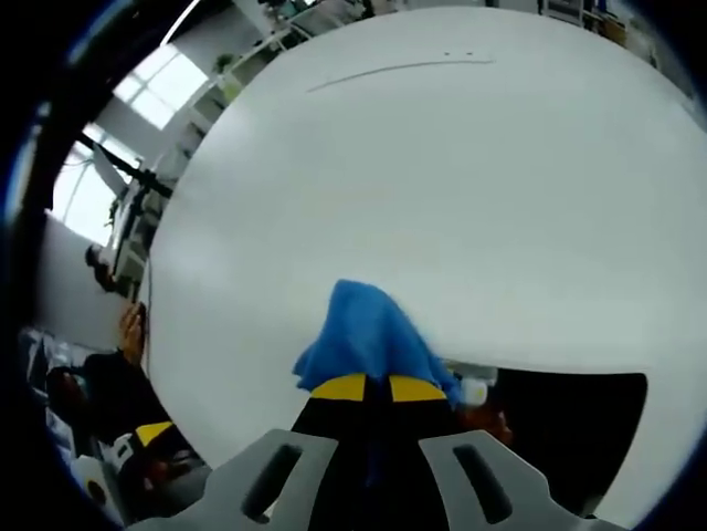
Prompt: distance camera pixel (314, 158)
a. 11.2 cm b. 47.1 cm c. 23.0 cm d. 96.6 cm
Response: c.

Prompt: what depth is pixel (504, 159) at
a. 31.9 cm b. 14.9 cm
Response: b.

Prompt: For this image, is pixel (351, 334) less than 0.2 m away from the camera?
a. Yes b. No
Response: a.

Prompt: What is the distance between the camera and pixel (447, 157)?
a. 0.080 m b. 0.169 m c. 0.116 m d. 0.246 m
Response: b.

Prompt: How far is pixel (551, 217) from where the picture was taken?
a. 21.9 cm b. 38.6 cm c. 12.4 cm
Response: c.

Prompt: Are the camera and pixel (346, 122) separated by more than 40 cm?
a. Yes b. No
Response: b.

